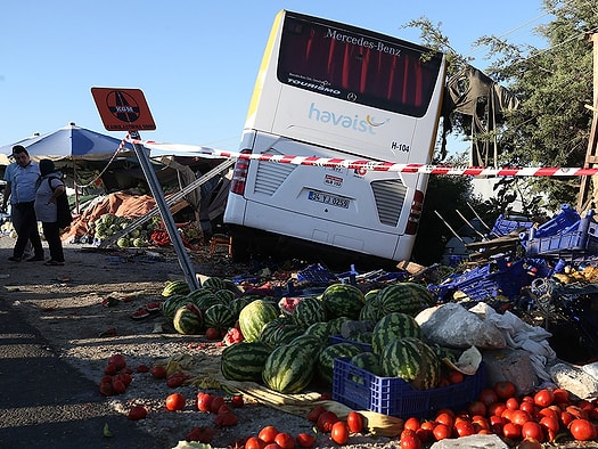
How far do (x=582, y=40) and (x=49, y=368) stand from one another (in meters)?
15.9

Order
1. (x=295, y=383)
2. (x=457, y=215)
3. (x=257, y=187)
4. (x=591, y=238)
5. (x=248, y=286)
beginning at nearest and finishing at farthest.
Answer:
(x=295, y=383)
(x=591, y=238)
(x=248, y=286)
(x=257, y=187)
(x=457, y=215)

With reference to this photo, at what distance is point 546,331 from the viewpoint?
189 inches

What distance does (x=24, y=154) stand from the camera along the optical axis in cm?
1116

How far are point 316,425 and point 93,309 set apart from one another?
4491mm

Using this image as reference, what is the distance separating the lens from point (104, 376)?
4940 mm

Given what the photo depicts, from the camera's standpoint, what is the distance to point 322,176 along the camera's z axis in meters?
10.1

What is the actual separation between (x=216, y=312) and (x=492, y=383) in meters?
2.92

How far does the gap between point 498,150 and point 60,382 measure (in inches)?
565

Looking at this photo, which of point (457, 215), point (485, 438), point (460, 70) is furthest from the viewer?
point (460, 70)

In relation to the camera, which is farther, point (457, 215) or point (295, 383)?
point (457, 215)

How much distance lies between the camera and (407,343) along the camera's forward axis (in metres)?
4.04

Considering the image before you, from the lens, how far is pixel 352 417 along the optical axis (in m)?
3.79

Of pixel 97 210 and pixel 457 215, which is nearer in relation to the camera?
pixel 457 215

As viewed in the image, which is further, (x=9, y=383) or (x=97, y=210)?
(x=97, y=210)

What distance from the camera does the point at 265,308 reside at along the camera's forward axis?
575cm

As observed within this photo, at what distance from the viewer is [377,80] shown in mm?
10075

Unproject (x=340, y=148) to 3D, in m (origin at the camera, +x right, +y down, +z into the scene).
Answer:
(0.66, -1.22, 9.95)

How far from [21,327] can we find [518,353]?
16.0ft

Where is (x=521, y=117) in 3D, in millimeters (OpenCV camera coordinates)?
(5798, -2782, 15909)

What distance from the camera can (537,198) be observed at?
1554 cm

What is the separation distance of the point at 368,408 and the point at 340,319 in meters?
1.42

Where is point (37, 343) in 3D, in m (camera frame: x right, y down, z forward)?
(-2.43, 1.11, 5.92)
